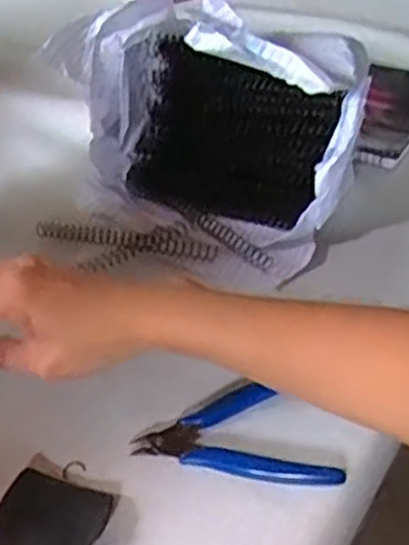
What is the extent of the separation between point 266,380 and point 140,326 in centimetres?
7.5

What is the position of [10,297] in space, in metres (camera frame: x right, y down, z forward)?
(-0.097, 0.012, 0.354)

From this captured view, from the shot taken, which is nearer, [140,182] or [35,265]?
[35,265]

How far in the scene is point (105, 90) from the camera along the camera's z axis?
1.874 feet

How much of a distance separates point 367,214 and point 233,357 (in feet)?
0.885

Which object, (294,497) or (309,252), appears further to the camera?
(309,252)

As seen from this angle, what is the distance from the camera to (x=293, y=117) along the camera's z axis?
57.2 centimetres

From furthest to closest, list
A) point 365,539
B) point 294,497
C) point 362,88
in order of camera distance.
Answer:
point 365,539 > point 362,88 > point 294,497

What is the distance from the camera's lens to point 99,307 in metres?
0.370

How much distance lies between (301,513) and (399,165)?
0.333 metres

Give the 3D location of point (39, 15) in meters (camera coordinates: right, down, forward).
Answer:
(-0.217, -0.337, 0.954)

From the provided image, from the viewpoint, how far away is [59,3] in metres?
0.950

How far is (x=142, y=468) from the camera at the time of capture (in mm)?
421

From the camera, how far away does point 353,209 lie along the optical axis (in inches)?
23.71

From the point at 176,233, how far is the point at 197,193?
0.055 meters

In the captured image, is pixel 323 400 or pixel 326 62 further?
pixel 326 62

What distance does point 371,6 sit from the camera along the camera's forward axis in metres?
0.960

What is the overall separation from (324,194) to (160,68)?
7.38 inches

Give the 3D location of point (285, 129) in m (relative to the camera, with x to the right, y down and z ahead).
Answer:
(0.062, -0.110, 0.569)

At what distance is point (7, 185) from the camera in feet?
2.048

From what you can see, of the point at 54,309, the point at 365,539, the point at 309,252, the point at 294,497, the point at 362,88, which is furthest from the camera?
the point at 365,539

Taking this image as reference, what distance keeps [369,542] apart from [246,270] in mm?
822

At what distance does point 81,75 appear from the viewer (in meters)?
0.565
